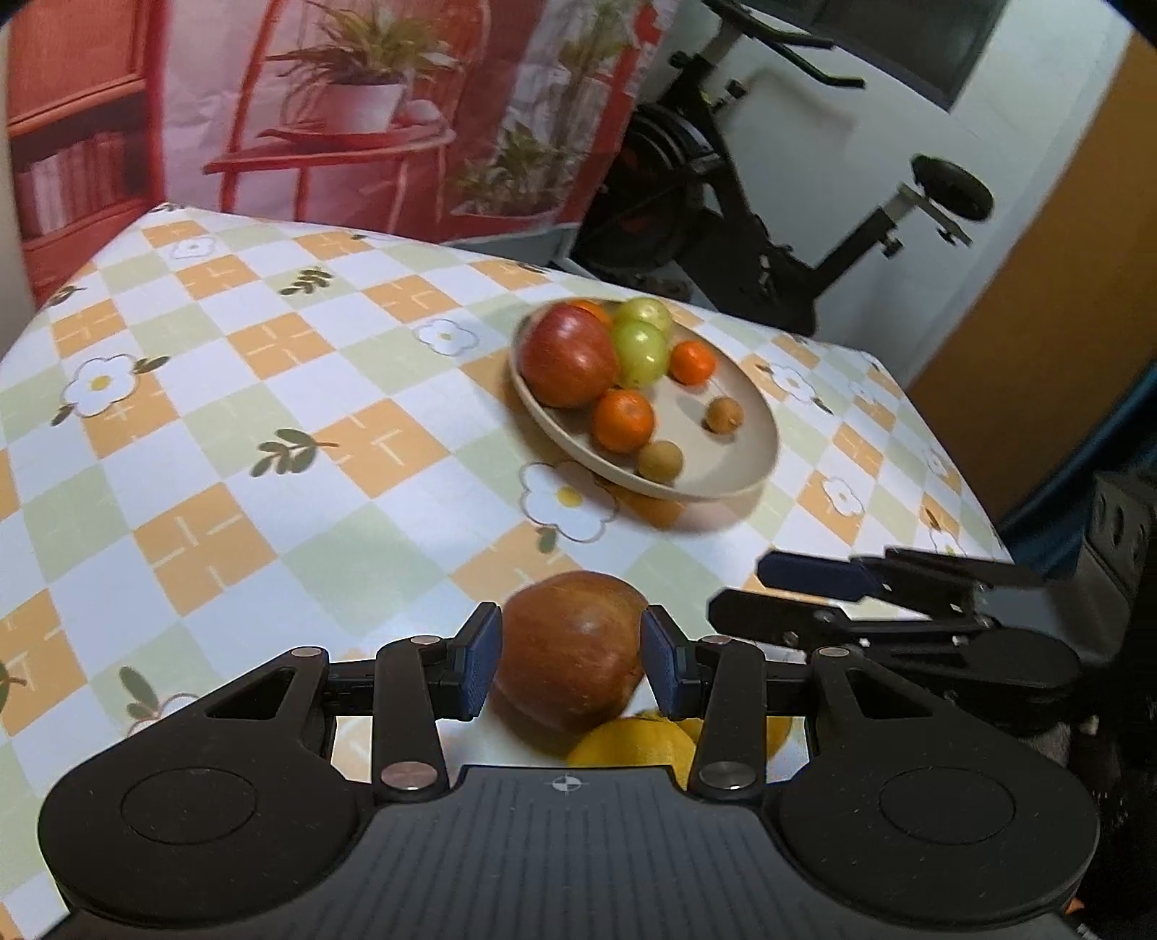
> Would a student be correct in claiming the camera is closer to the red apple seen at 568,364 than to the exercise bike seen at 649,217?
yes
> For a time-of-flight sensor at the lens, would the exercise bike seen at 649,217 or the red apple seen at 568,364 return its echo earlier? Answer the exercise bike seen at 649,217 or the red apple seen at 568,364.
the red apple
